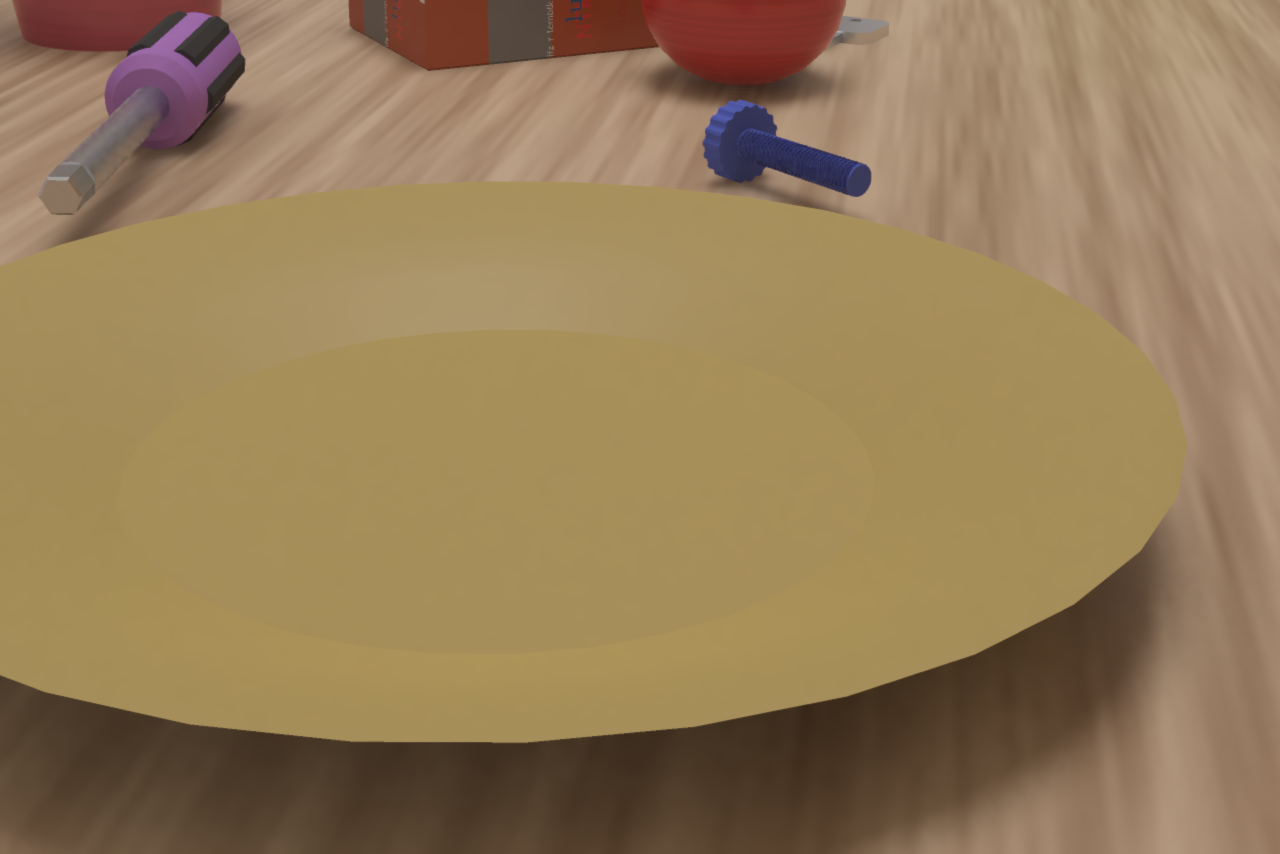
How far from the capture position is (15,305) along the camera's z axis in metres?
0.317

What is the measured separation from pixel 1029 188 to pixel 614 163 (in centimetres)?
10.3

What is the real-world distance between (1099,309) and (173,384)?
182 millimetres

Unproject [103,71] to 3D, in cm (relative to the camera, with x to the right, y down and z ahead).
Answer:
(-16.0, -10.6, 55.0)

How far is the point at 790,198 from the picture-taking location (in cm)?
43.9

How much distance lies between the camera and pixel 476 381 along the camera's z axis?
322mm

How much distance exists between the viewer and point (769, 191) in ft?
1.456

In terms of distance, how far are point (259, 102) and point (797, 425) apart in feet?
0.871

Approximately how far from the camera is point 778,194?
44.2 cm

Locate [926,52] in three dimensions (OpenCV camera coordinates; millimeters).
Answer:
(91, -119, 586)

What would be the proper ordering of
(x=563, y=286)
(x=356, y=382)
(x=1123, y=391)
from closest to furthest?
1. (x=1123, y=391)
2. (x=356, y=382)
3. (x=563, y=286)

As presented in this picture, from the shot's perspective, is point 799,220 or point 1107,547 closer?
point 1107,547

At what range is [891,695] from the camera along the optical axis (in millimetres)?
238

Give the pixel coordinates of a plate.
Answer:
(546,460)

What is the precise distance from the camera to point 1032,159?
0.473 m

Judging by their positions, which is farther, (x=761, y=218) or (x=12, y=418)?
(x=761, y=218)

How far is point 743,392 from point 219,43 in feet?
0.781

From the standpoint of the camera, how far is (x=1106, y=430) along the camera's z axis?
27.4 centimetres
